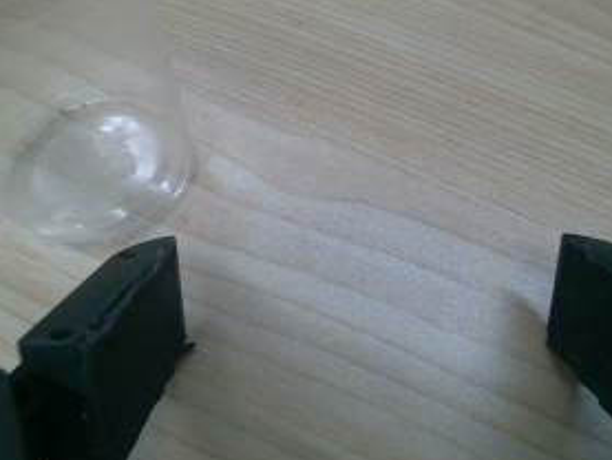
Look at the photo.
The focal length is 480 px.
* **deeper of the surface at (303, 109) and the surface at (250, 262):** the surface at (303, 109)
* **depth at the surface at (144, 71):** 0.14 m
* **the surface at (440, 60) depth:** 0.14 m
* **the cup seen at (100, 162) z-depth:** 0.13 m
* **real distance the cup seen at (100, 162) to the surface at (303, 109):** 0.06 m
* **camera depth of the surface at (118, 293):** 0.07 m
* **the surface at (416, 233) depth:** 0.11 m
